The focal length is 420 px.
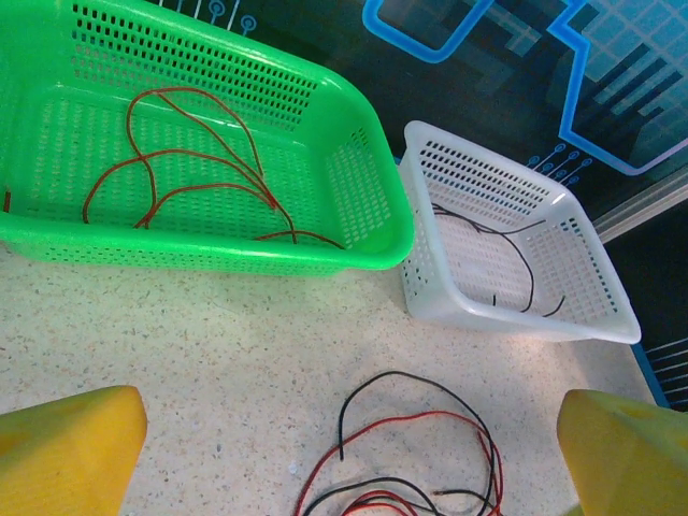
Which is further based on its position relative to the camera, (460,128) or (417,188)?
(460,128)

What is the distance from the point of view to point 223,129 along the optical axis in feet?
1.584

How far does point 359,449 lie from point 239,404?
0.388 ft

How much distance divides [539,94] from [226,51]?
1.430 ft

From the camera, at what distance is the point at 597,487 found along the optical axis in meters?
0.080

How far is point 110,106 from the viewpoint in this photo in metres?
0.419

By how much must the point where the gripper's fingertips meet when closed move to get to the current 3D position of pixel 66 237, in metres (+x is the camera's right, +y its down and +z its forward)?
(-0.166, -0.046, 0.153)

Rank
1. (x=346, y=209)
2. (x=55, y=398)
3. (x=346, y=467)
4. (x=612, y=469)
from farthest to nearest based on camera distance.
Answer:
(x=346, y=209) > (x=346, y=467) > (x=55, y=398) > (x=612, y=469)

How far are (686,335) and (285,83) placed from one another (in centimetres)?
77.3

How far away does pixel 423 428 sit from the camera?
0.423 m

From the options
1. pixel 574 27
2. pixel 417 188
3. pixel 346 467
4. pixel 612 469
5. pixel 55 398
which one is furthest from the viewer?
pixel 574 27

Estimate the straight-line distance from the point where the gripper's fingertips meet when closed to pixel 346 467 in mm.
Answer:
309

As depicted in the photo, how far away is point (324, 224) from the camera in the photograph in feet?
1.602

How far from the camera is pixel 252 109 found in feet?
1.612

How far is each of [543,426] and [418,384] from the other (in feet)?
0.635

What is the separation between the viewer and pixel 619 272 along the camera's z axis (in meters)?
0.834

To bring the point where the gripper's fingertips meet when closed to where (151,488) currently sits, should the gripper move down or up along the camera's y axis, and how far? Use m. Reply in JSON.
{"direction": "down", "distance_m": 0.125}

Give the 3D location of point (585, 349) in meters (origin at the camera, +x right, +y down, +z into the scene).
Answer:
(0.377, 0.145, 0.649)

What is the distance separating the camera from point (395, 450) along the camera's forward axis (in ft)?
1.295

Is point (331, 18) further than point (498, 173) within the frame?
No

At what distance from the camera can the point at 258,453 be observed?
1.091 ft

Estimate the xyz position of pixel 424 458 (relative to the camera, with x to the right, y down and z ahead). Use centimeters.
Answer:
(7.8, 19.6, 40.6)

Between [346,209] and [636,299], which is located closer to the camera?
[346,209]

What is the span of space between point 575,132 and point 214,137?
1.815 ft

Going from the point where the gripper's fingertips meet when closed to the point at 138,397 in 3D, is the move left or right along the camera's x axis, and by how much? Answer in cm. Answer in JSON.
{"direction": "left", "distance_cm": 4.7}

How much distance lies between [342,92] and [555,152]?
0.409m

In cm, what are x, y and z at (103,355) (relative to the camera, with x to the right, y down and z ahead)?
(-18.0, 7.4, 31.2)
